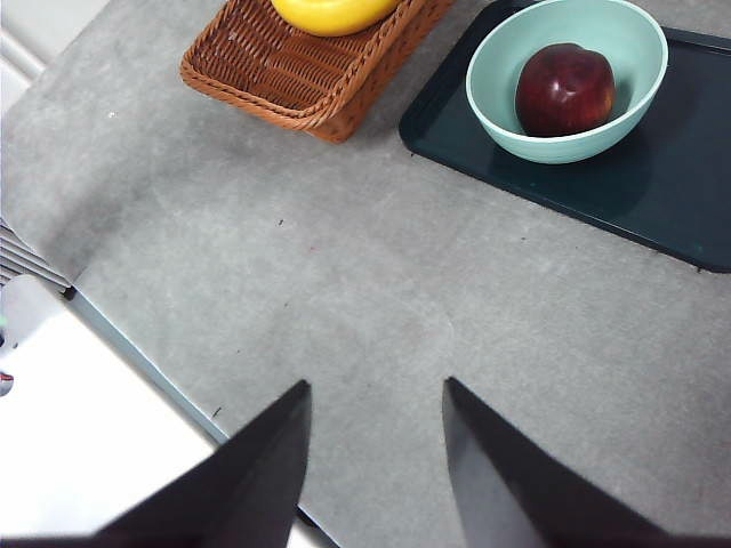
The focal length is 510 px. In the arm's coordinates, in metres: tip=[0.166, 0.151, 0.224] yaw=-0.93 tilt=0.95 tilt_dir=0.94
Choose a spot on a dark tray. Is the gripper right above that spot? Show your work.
Dark tray: at (656, 191)
Going straight down, the gripper lands at: (512, 496)
Offset right in the image ≈ 0.115 m
Offset up in the image ≈ 0.175 m
Image right, in the arm's axes = (cos(yaw), sin(yaw)) = (cos(-0.93), sin(-0.93)) = (0.598, -0.802)
Image up, in the arm's axes = (-sin(yaw), cos(yaw)) = (0.802, 0.598)
Move = offset right × image right + offset up × image up = 0.115 × (0.598, -0.802) + 0.175 × (0.802, 0.598) = (0.209, 0.012) m
Goal = tip + move = (0.166, 0.151) + (0.209, 0.012) = (0.375, 0.163) m
Distance to move = √(0.209² + 0.012²) = 0.209 m
Lined up (within 0.02 m)? 0.209 ≥ 0.02, so no
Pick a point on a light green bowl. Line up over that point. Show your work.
Light green bowl: at (610, 27)
Going straight down, the gripper lands at: (512, 496)
Offset right in the image ≈ 0.109 m
Offset up in the image ≈ 0.279 m
Image right, in the arm's axes = (cos(yaw), sin(yaw)) = (cos(-0.93), sin(-0.93)) = (0.598, -0.802)
Image up, in the arm's axes = (-sin(yaw), cos(yaw)) = (0.802, 0.598)
Move = offset right × image right + offset up × image up = 0.109 × (0.598, -0.802) + 0.279 × (0.802, 0.598) = (0.289, 0.079) m
Goal = tip + move = (0.166, 0.151) + (0.289, 0.079) = (0.455, 0.230) m
Distance to move = √(0.289² + 0.079²) = 0.300 m
Lined up before the move (within 0.02 m)? 0.300 ≥ 0.02, so no
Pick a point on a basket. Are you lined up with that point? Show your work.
Basket: at (313, 85)
Going straight down, the gripper lands at: (512, 496)
Offset right in the image ≈ -0.130 m
Offset up in the image ≈ 0.351 m
Image right, in the arm's axes = (cos(yaw), sin(yaw)) = (cos(-0.93), sin(-0.93)) = (0.598, -0.802)
Image up, in the arm's axes = (-sin(yaw), cos(yaw)) = (0.802, 0.598)
Move = offset right × image right + offset up × image up = -0.130 × (0.598, -0.802) + 0.351 × (0.802, 0.598) = (0.204, 0.314) m
Goal = tip + move = (0.166, 0.151) + (0.204, 0.314) = (0.370, 0.465) m
Distance to move = √(0.204² + 0.314²) = 0.374 m
Lined up (within 0.02 m)? 0.374 ≥ 0.02, so no
